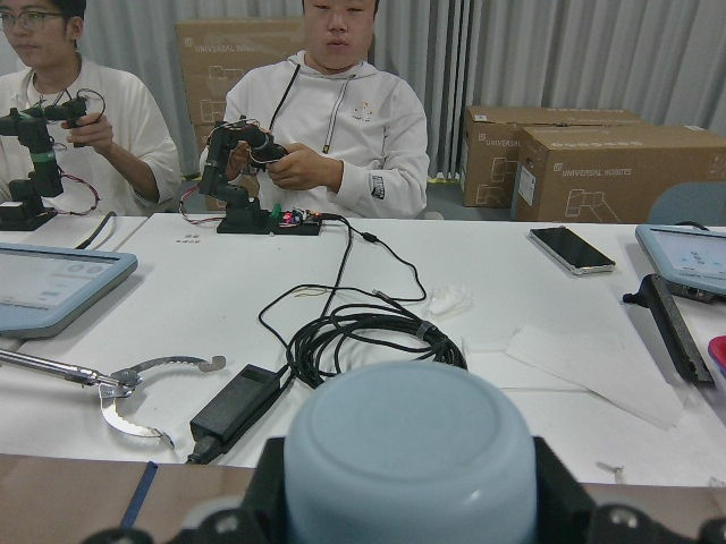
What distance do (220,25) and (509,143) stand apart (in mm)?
1548

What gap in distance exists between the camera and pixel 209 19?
2.63 meters

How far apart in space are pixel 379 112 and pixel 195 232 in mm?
563

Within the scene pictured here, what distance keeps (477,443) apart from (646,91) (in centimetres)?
349.9

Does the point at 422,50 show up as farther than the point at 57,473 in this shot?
Yes

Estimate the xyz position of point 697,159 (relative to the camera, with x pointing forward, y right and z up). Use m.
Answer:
(2.422, 1.529, 0.521)

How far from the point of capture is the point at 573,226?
1.03 meters

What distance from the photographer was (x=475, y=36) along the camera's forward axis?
9.586 feet

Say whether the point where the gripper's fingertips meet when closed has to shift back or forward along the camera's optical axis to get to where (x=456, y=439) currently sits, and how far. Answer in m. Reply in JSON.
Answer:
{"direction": "back", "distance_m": 0.046}

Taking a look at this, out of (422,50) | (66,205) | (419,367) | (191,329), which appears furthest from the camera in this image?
(422,50)

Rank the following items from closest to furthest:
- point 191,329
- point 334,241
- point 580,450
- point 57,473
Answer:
point 57,473 < point 580,450 < point 191,329 < point 334,241

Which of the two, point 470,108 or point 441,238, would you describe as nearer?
point 441,238

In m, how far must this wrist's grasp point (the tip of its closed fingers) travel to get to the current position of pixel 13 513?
0.40

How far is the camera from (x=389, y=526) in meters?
0.10

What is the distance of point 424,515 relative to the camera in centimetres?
9.9

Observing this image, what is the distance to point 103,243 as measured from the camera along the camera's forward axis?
0.98 metres

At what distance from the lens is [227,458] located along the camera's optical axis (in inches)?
21.49

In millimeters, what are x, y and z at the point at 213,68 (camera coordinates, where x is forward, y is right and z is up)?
(2600, -747, 1004)

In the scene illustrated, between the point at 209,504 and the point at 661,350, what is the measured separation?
596 millimetres

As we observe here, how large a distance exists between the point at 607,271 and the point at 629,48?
2.63m

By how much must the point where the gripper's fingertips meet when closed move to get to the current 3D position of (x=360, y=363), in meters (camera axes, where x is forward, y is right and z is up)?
(0.517, -0.018, -0.060)

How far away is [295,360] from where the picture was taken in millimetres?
675

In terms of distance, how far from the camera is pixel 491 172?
9.327 ft

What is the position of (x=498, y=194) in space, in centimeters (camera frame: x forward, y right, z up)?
(289.2, 72.9, 42.6)

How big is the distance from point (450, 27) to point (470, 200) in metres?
0.95

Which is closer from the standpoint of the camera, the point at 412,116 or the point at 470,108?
the point at 412,116

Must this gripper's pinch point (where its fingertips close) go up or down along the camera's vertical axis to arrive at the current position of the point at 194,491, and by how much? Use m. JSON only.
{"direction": "down", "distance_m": 0.120}
